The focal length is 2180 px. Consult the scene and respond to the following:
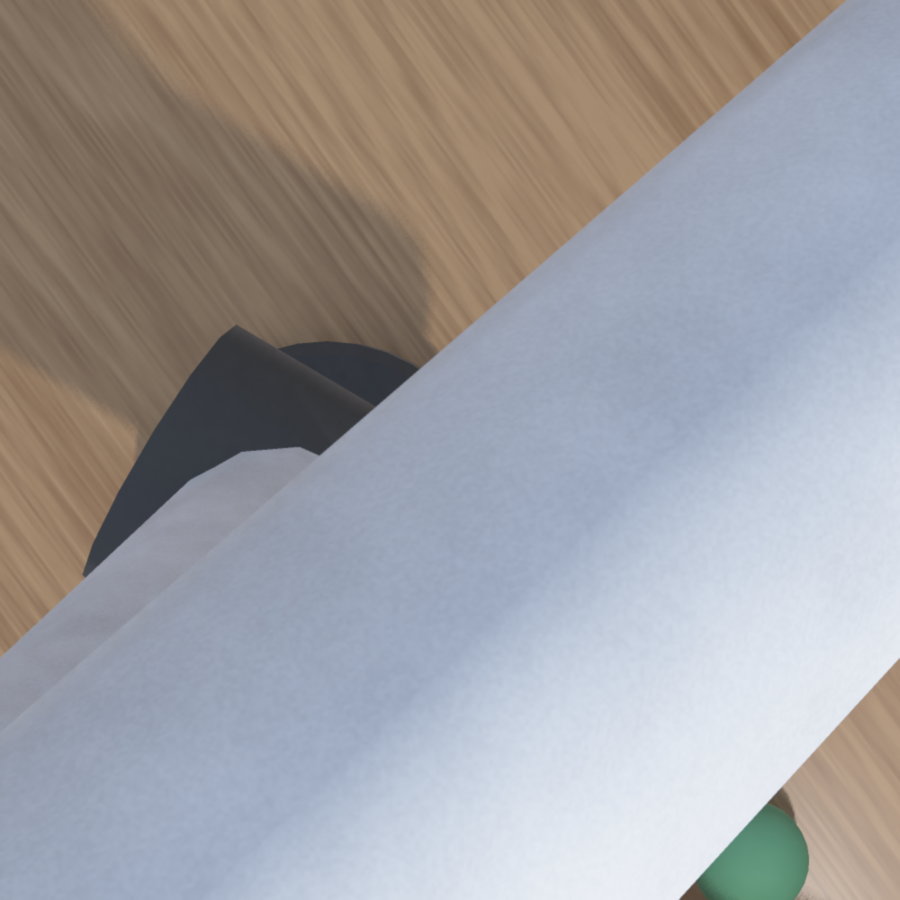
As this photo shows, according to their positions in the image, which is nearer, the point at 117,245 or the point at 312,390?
the point at 312,390

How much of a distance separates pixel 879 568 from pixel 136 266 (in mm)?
542

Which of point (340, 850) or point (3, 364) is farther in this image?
point (3, 364)

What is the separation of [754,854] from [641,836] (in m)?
0.509

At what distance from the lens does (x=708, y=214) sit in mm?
260

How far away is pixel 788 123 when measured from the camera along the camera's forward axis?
270 millimetres

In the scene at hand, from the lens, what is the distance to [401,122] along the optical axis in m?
0.755

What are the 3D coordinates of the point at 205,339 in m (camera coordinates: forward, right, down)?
(0.761, -0.085, -0.038)

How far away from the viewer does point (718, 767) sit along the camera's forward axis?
0.236 meters

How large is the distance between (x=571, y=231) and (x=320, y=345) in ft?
0.322

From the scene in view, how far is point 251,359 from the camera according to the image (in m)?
0.619

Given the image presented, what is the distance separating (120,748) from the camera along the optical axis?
0.219 m

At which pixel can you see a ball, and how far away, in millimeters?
(760, 861), 723 millimeters

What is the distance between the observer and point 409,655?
223 millimetres

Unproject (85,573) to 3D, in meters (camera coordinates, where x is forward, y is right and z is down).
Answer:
(0.624, -0.104, 0.035)

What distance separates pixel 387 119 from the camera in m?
0.755

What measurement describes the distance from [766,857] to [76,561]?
258 millimetres

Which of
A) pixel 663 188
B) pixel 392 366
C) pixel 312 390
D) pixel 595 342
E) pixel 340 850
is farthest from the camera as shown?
pixel 392 366
